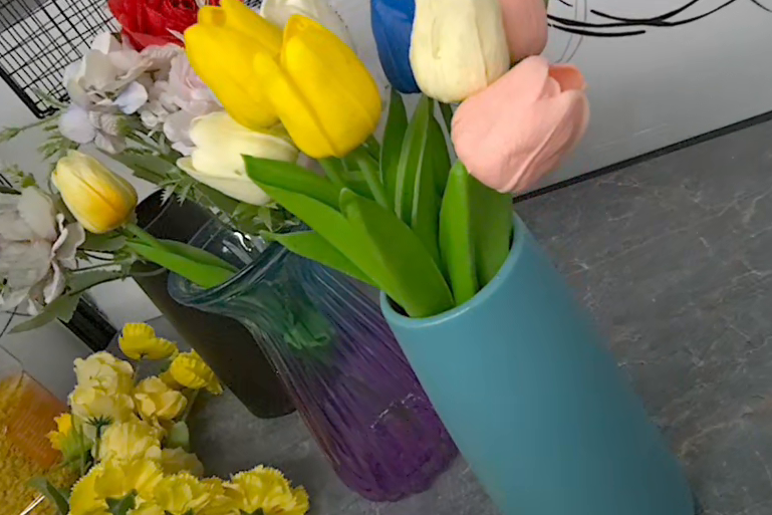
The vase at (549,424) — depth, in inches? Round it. The depth is 12 in.
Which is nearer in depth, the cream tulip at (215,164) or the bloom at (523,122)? The bloom is closer.
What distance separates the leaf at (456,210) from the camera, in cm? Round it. It's roughly 25 cm from the lens.
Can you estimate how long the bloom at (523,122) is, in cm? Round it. About 5 cm, I think.
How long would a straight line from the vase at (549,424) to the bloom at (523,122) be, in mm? Best guess: 146 mm.
